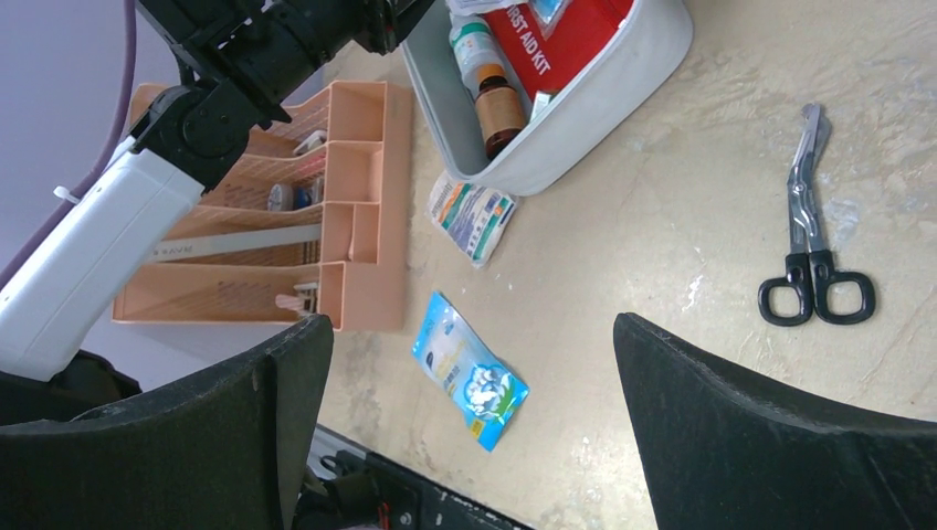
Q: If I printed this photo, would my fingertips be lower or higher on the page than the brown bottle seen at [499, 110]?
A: In the photo, the fingertips appear lower than the brown bottle seen at [499, 110].
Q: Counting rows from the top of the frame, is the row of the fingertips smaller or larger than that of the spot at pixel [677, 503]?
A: The row number is smaller for the fingertips.
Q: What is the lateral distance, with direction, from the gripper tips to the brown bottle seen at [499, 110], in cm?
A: For the brown bottle seen at [499, 110]: 2.3 centimeters right.
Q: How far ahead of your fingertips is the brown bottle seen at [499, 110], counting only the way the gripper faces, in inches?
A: About 12.9 inches, forward only.
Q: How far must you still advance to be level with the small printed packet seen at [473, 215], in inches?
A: Estimated 11.7 inches.
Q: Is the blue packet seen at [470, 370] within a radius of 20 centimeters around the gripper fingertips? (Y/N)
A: N
